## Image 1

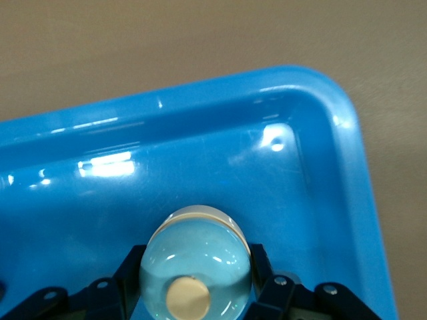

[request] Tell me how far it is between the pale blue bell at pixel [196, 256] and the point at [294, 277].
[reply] 6.9 cm
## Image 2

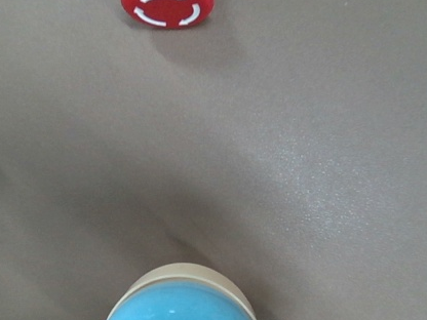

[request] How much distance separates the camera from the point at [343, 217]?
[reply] 18.1 cm
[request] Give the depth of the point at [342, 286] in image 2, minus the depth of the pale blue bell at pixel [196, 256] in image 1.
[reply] 6.1 cm
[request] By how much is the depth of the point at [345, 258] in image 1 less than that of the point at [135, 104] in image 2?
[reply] 5.2 cm
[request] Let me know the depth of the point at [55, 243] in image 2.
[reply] 18.6 cm
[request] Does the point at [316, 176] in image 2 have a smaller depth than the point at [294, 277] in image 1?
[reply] No
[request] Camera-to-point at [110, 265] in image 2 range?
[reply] 18.4 cm
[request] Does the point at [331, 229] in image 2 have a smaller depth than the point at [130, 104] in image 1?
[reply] No
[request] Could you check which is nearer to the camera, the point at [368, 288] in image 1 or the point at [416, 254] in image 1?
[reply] The point at [368, 288] in image 1
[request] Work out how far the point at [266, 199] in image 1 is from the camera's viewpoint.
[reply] 15.9 cm
